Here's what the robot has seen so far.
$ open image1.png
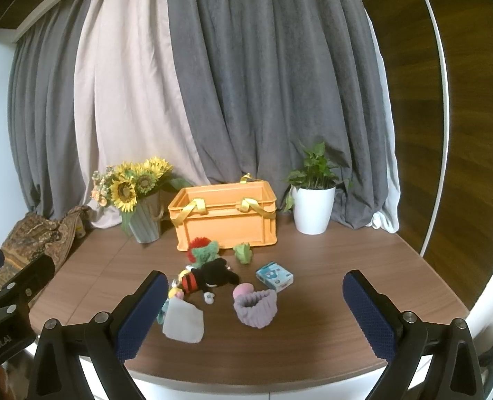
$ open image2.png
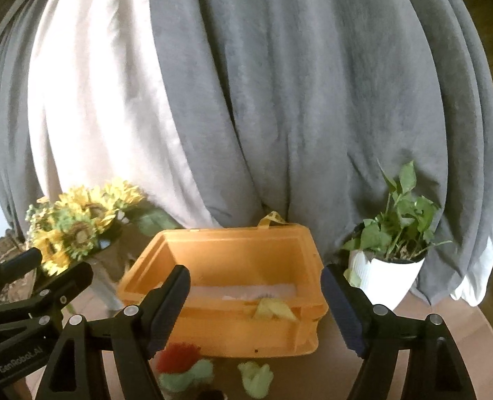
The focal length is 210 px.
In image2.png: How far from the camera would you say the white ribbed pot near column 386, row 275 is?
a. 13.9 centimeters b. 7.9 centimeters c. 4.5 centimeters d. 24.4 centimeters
d. 24.4 centimeters
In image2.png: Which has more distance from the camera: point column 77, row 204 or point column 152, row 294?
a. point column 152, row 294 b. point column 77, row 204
b. point column 77, row 204
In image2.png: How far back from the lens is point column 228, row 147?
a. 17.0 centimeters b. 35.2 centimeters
b. 35.2 centimeters
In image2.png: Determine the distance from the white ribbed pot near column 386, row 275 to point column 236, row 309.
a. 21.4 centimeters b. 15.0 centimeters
a. 21.4 centimeters
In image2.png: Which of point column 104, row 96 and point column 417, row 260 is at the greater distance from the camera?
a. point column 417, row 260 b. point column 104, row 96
b. point column 104, row 96
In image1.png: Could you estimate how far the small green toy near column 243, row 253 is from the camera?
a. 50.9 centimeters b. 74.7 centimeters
a. 50.9 centimeters
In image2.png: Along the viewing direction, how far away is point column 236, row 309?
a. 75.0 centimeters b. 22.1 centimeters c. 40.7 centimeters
b. 22.1 centimeters
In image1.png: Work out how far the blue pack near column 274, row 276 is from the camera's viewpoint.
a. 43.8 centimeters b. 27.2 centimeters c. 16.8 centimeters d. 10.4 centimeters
a. 43.8 centimeters
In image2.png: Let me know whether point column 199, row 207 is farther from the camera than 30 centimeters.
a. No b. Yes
b. Yes
